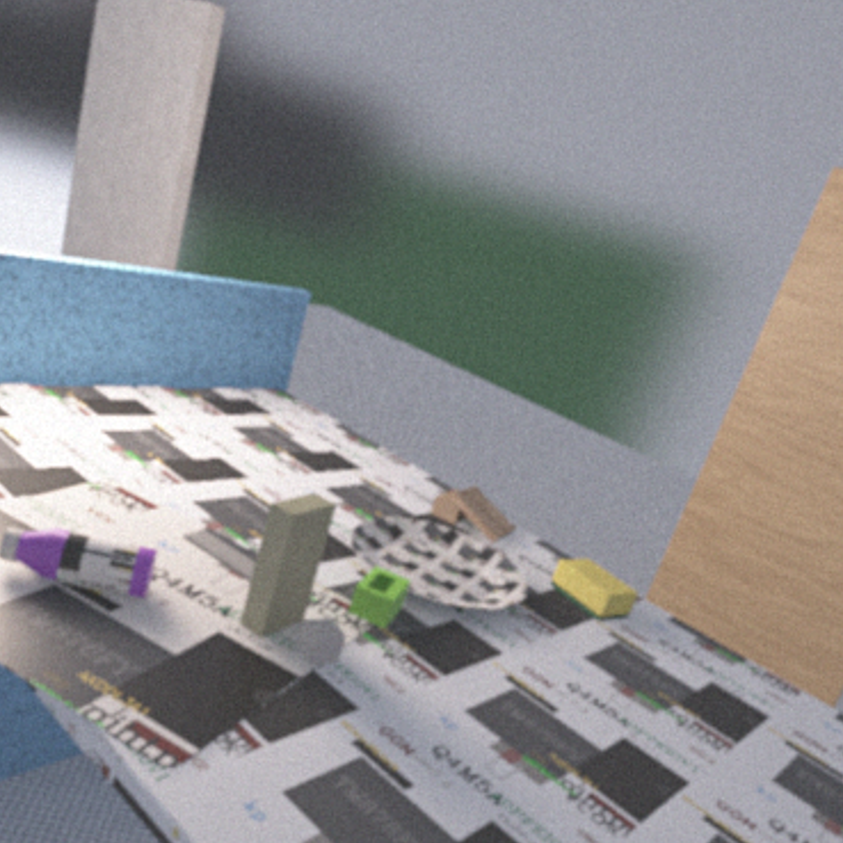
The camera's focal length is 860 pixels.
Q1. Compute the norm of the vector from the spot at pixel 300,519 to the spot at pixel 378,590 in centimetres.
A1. 19.4 centimetres

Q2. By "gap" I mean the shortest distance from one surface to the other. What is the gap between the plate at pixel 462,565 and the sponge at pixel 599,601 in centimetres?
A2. 5.9 centimetres

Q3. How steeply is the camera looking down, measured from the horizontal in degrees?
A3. 15°

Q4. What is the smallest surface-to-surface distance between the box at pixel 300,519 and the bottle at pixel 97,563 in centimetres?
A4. 9.0 centimetres

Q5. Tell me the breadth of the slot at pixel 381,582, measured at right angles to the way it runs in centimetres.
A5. 2.1 centimetres

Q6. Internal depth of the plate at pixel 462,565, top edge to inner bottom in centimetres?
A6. 1.7 centimetres

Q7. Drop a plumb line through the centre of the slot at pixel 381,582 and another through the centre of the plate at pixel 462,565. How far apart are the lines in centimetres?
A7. 15.2 centimetres

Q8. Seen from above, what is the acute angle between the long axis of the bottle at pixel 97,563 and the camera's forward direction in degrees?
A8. 79°

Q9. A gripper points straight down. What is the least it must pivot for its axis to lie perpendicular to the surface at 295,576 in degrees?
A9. 90°

